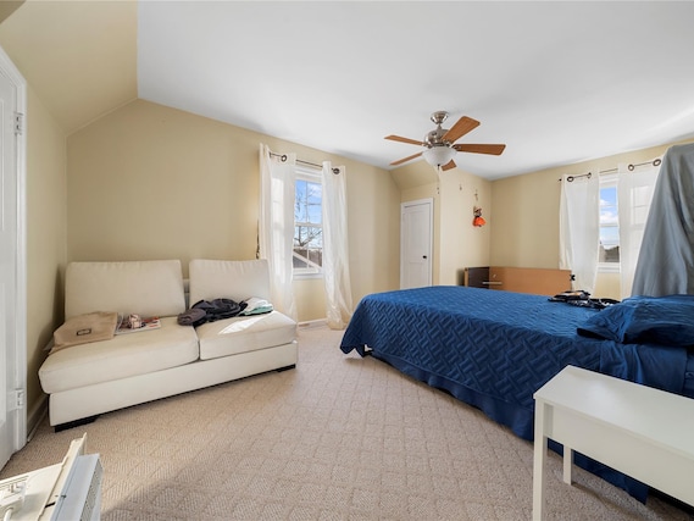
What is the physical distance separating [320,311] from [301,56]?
2.99 m

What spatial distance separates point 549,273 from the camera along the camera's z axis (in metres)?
4.09

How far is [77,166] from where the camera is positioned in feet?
8.38

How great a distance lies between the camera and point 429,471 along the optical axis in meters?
1.35

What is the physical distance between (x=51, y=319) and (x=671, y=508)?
3756 mm

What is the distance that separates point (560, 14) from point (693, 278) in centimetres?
182

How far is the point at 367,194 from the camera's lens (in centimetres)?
444

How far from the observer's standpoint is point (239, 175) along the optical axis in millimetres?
3336

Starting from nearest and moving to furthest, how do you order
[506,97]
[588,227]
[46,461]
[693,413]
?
[693,413] → [46,461] → [506,97] → [588,227]

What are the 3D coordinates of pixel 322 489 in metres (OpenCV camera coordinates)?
(-0.10, 1.04, 1.27)

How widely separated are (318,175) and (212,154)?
134cm

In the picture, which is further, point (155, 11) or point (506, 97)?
point (506, 97)

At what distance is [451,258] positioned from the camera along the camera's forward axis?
447 centimetres

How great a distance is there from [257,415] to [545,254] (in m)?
4.69

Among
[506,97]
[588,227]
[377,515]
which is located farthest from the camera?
[588,227]

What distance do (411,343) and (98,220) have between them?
9.78 feet

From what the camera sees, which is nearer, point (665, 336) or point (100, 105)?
point (665, 336)

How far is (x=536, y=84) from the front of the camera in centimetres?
221

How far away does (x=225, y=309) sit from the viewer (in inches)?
102

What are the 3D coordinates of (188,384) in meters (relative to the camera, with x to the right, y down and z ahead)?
(-1.13, 0.90, 2.07)

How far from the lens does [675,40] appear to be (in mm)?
1665

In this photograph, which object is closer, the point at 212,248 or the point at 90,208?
the point at 90,208

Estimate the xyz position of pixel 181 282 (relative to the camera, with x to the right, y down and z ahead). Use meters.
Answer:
(-1.52, 0.20, 2.67)
